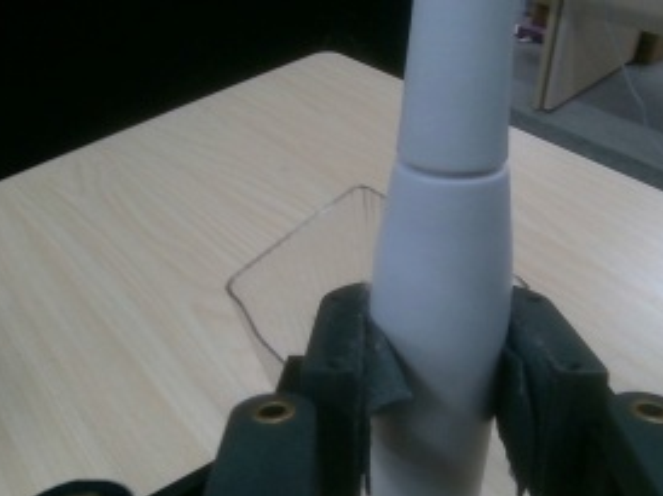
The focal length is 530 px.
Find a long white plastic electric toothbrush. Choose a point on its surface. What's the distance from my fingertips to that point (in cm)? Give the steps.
Where the fingertips would meet: pixel (422, 320), depth ≈ 11.2 cm
Long white plastic electric toothbrush: pixel (441, 277), depth ≈ 8.2 cm
Forward = object depth - fingertip depth = 8.2 - 11.2 = -3.0 cm
Right of the fingertips ≈ 0.1 cm
Down from the fingertips ≈ -0.9 cm
Total distance = sqrt(forward^2 + right^2 + down^2) = sqrt((-3.0)^2 + 0.1^2 + (-0.9)^2) = 3.1 cm
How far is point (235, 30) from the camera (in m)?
0.708
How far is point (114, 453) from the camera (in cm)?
30.3
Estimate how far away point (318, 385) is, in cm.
7.3
